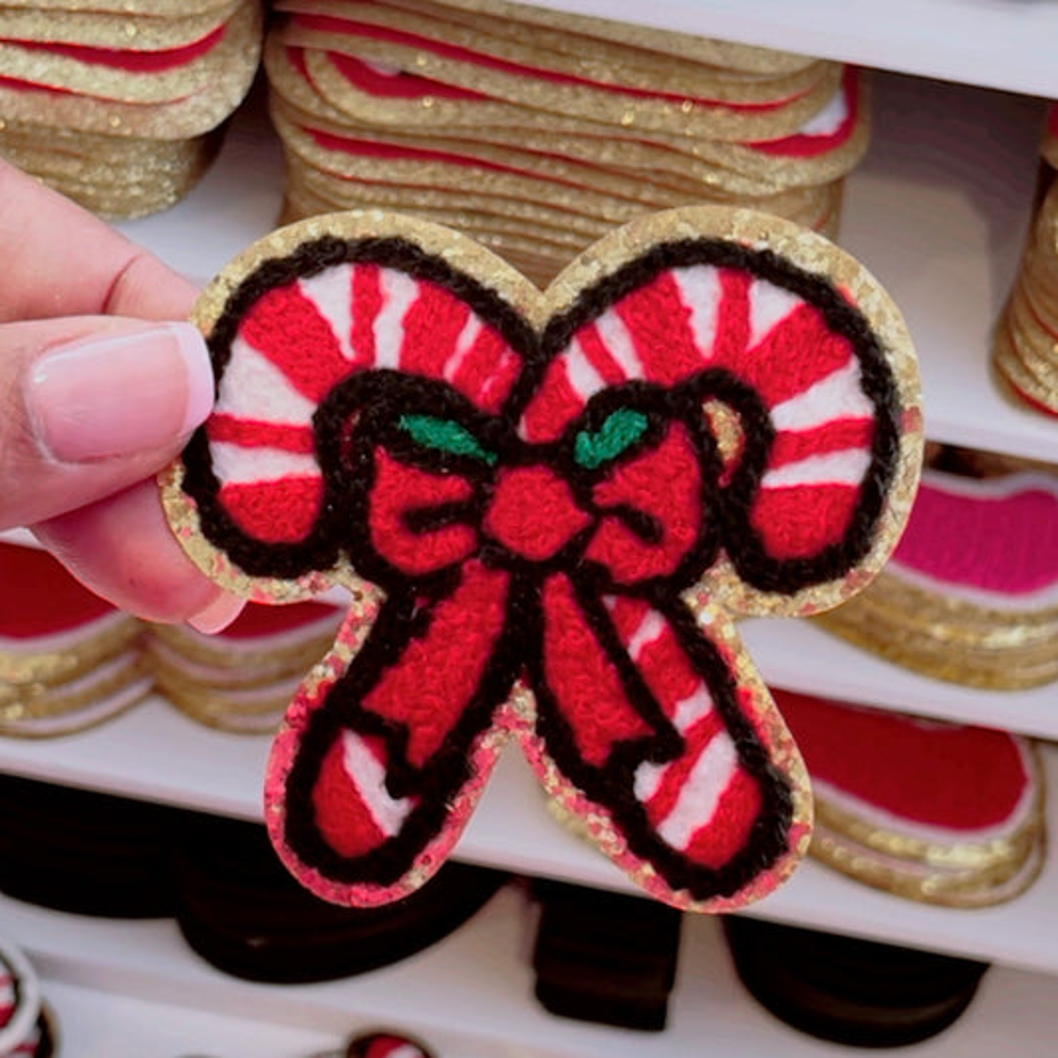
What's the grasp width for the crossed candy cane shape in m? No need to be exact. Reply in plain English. Maybe 0.08 m.
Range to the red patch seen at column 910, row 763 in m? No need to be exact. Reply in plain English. Its depth is about 0.43 m.
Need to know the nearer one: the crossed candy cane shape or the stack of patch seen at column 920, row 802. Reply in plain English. Going with the crossed candy cane shape.
